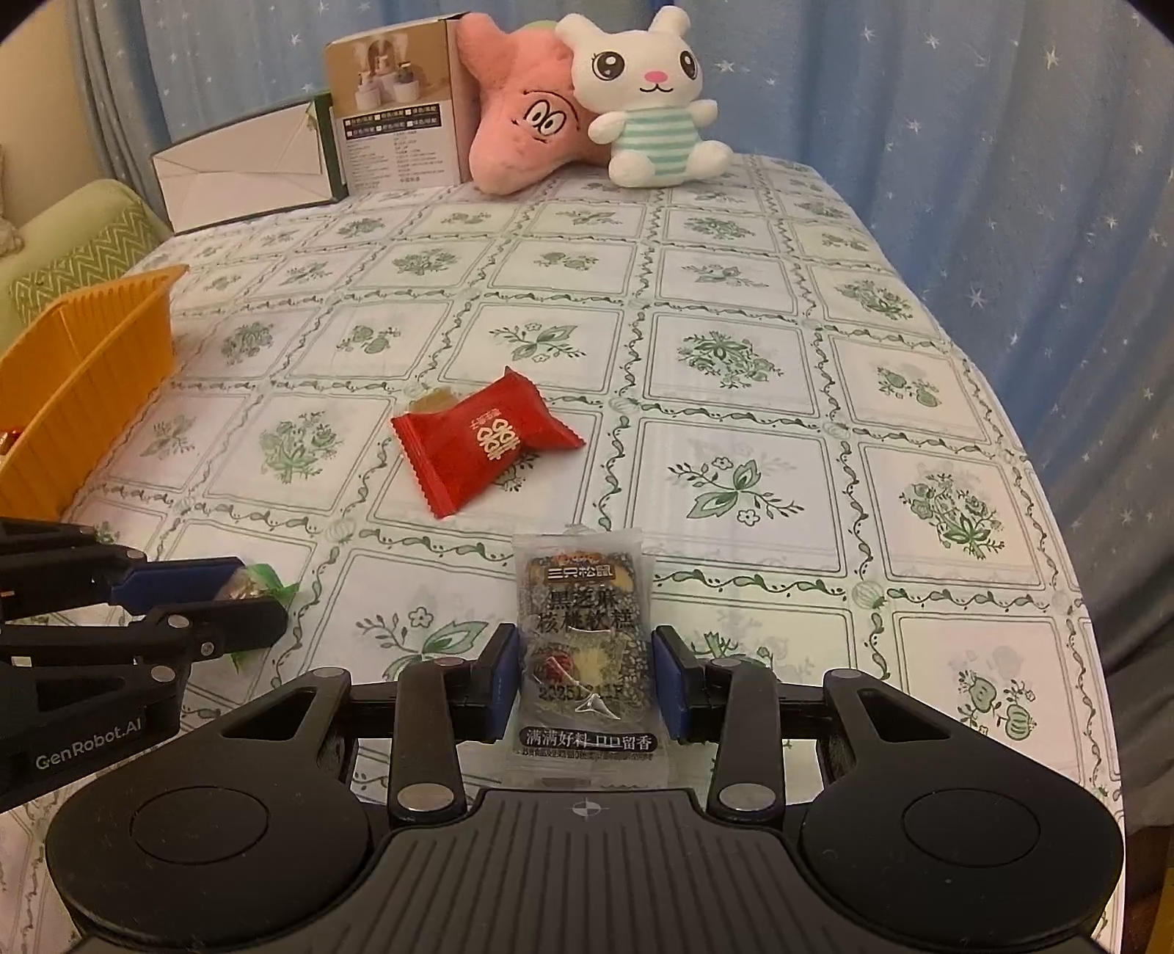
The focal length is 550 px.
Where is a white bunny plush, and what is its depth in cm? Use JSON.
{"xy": [637, 78], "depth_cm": 35.7}
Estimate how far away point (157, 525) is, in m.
0.21
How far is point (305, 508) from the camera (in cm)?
21.4
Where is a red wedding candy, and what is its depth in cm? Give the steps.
Position in the image: (458, 448)
Edge pixels: (413, 470), (544, 405)
Span in pixels = √((544 − 413)² + (470 − 405)²) = 146 px
True span ≈ 5.9 cm
Distance from the camera = focal length × true span / span in pixels = 550 × 5.9 / 146 = 22.2 cm
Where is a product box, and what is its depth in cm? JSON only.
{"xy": [401, 87], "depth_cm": 39.2}
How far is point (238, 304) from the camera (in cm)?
34.1
